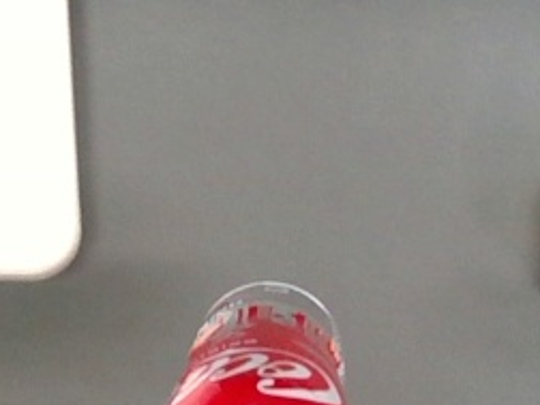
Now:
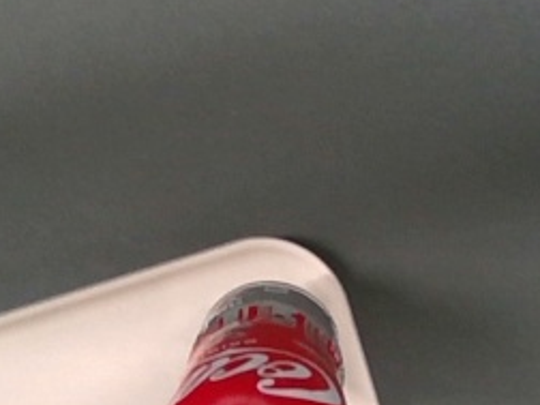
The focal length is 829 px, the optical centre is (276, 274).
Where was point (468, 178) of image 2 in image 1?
out of view
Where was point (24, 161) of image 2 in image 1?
out of view
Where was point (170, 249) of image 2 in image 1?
out of view
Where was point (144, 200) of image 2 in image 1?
out of view
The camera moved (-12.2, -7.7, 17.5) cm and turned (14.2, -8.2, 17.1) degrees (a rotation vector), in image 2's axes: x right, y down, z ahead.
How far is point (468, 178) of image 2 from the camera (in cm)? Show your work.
Match in image 1: out of view, so can't triangulate
Depth by eye ≈ 33.5 cm
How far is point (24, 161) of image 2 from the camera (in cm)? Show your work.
Match in image 1: out of view, so can't triangulate
Depth by eye ≈ 34.8 cm
